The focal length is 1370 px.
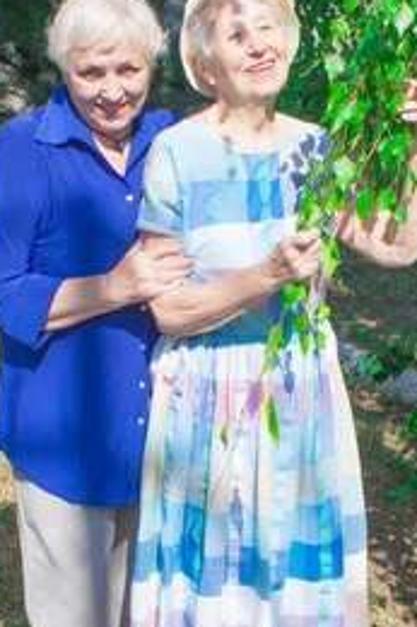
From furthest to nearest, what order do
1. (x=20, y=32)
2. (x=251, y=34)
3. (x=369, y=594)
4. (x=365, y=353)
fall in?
1. (x=20, y=32)
2. (x=365, y=353)
3. (x=369, y=594)
4. (x=251, y=34)

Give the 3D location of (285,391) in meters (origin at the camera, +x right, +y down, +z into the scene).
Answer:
(0.17, 0.17, 2.96)

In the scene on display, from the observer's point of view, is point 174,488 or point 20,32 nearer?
point 174,488

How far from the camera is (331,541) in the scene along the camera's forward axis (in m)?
3.05

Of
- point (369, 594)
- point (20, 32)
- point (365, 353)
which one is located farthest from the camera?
point (20, 32)

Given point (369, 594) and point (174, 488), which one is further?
point (369, 594)

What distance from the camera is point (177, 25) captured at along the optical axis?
8.04 m

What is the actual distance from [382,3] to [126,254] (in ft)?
2.50

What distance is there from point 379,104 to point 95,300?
0.68 metres

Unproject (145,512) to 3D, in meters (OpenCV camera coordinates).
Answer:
(-0.14, 0.44, 2.99)

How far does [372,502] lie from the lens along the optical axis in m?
4.92

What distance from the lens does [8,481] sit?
505 cm

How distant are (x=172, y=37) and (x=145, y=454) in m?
5.66

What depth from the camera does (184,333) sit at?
2.85 metres

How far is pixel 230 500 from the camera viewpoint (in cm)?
296

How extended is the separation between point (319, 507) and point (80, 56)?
110cm

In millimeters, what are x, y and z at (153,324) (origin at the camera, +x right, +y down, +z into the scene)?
(-122, 25, 3012)

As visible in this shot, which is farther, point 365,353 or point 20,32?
point 20,32

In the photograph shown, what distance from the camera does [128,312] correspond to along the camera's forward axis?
2.94 metres

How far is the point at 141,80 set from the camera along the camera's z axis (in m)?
2.84

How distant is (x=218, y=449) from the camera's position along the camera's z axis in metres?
2.95

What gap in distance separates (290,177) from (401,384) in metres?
3.00

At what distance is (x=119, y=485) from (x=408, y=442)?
2568 mm
